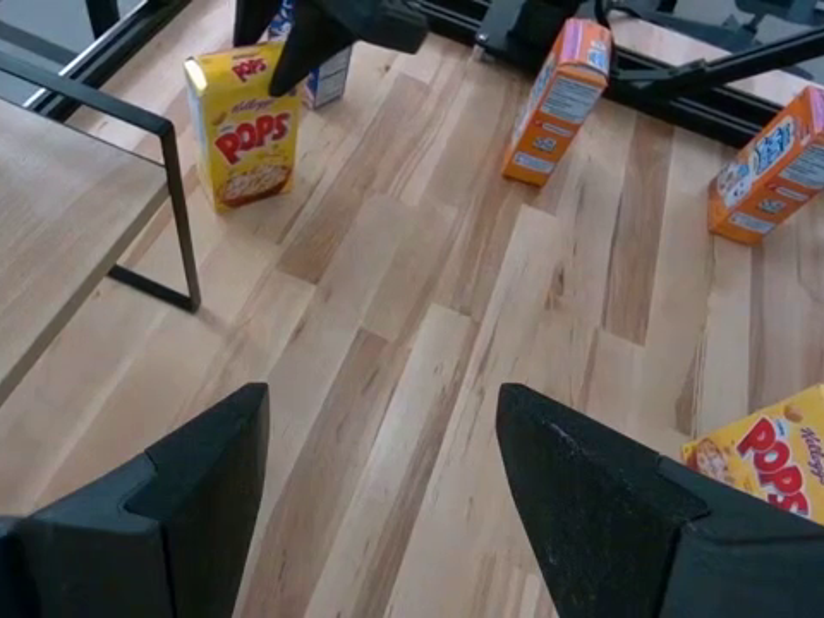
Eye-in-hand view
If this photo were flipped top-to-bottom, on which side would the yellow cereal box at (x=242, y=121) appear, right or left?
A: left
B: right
A
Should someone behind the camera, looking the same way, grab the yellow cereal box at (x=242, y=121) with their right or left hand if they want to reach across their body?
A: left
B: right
B
